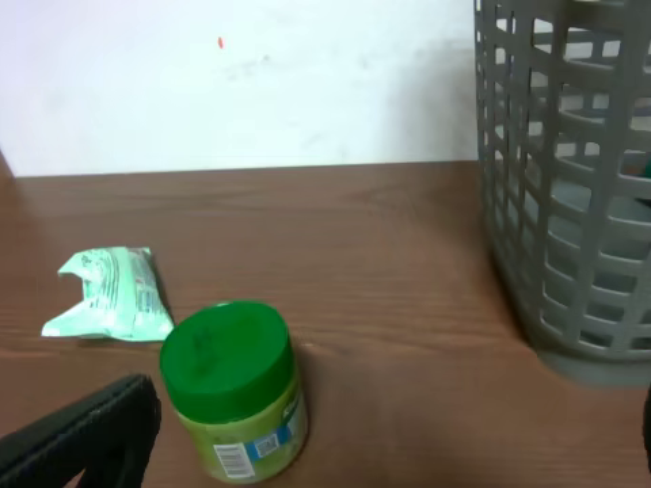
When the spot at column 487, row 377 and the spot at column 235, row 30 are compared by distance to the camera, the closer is the spot at column 487, row 377.
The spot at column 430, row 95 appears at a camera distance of 570 millimetres.
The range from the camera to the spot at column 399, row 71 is 558 millimetres.
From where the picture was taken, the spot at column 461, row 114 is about 578 millimetres away.
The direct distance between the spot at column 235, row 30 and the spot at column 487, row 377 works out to 493 millimetres.
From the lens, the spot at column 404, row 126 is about 597 millimetres away.
